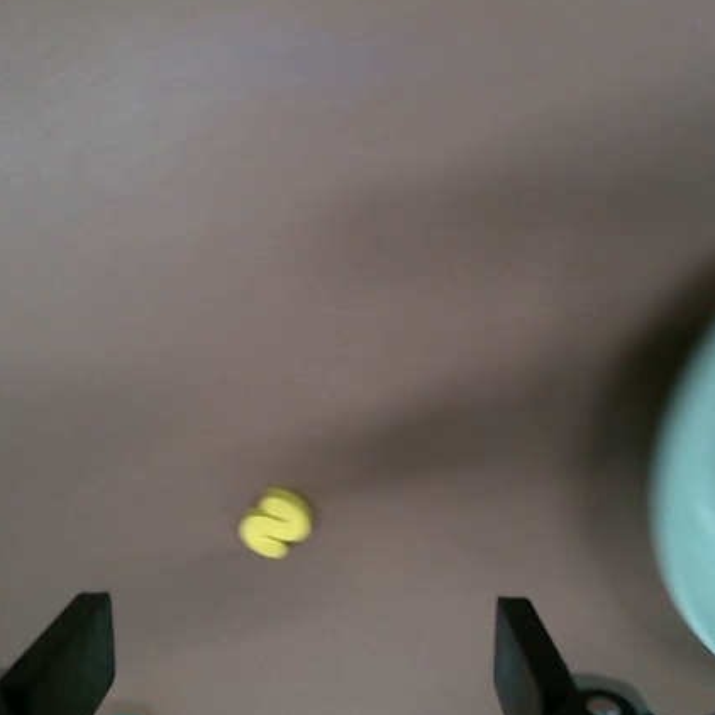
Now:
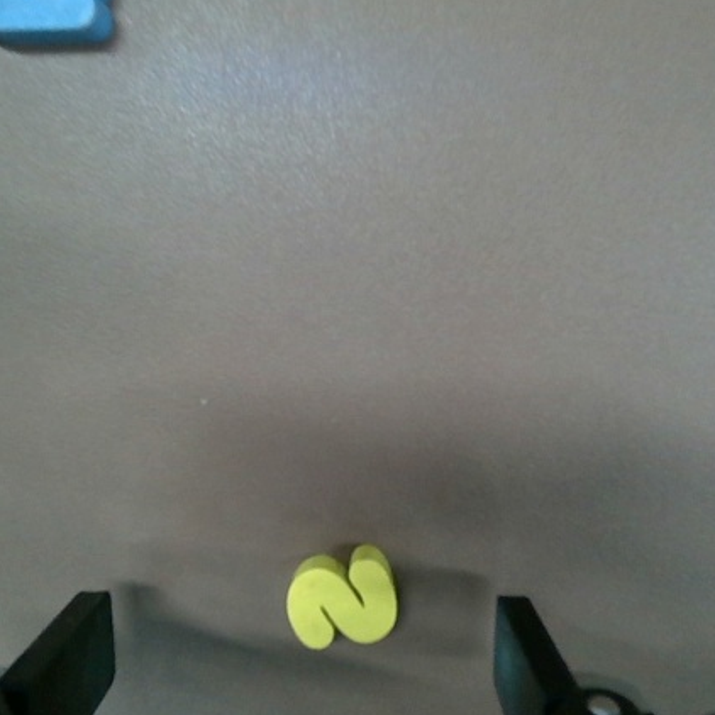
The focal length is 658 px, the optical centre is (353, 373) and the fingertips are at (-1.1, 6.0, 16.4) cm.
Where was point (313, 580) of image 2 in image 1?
[253, 524]
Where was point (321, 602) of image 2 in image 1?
[262, 533]
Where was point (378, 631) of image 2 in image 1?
[304, 530]
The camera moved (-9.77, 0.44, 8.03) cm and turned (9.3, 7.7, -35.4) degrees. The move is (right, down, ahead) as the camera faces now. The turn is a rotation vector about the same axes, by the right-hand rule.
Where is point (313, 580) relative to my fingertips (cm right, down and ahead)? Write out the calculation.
Same point in image 1: (253, 524)
Lens distortion: small
Corrected for the turn = (253, 524) rotated by (-9.3, -7.7, 35.4) degrees = (50, 520)
Disparity in x = 50 - 313 = -263 px
Pixels from centre = 50 - 353 = -303 px
Depth = (focal length * move right - pixels from centre * move ahead) / disparity = (658 * (-9.77) - (-303) * 8.03) / (-263) = (-6428.66 - (-2433.09)) / (-263) = -3995.57 / (-263) = 15.2 cm
Right of the camera = (x - centre x) * depth / focal length = (313 - 353) * 15.2 / 658 = -0.9 cm
Down from the camera = (y - centre y) * depth / focal length = (580 - 373) * 15.2 / 658 = 4.8 cm
Offset = (right, down, depth) - fingertips = (-0.9, 4.8, 15.2) - (-1.1, 6.0, 16.4) = (0.2, -1.2, -1.2) cm
Would closing now pinch that exact spot? maybe
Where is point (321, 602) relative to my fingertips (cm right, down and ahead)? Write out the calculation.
Same point in image 1: (262, 533)
Lens distortion: small
Corrected for the turn = (262, 533) rotated by (-9.3, -7.7, 35.4) degrees = (51, 534)
Disparity in x = 51 - 321 = -270 px
Pixels from centre = 51 - 353 = -302 px
Depth = (focal length * move right - pixels from centre * move ahead) / disparity = (658 * (-9.77) - (-302) * 8.03) / (-270) = (-6428.66 - (-2425.06)) / (-270) = -4003.6 / (-270) = 14.8 cm
Right of the camera = (x - centre x) * depth / focal length = (321 - 353) * 14.8 / 658 = -0.7 cm
Down from the camera = (y - centre y) * depth / focal length = (602 - 373) * 14.8 / 658 = 5.2 cm
Offset = (right, down, depth) - fingertips = (-0.7, 5.2, 14.8) - (-1.1, 6.0, 16.4) = (0.4, -0.8, -1.6) cm
Would closing now pinch that exact spot? yes
